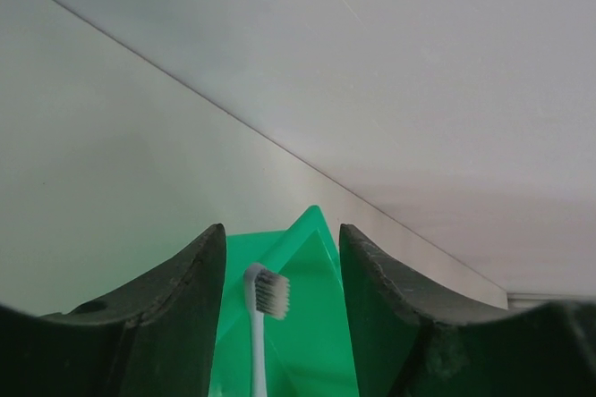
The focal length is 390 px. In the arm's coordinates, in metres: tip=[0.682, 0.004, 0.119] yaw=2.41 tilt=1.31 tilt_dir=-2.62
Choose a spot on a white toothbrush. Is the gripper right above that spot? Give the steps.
White toothbrush: at (267, 286)
Spot straight below the gripper: (148, 250)
Offset right in the image ≈ 0.005 m
Offset up in the image ≈ -0.021 m
Image right, in the arm's axes = (cos(yaw), sin(yaw)) = (cos(2.41), sin(2.41)) = (-0.744, 0.668)
Image up, in the arm's axes = (-sin(yaw), cos(yaw)) = (-0.668, -0.744)
Move = offset right × image right + offset up × image up = 0.005 × (-0.744, 0.668) + (-0.021) × (-0.668, -0.744) = (0.010, 0.019) m
Target = tip + move = (0.682, 0.004) + (0.010, 0.019) = (0.692, 0.023) m
Length of the move = √(0.010² + 0.019²) = 0.021 m
Lined up (within 0.02 m)? 0.021 ≥ 0.02, so no
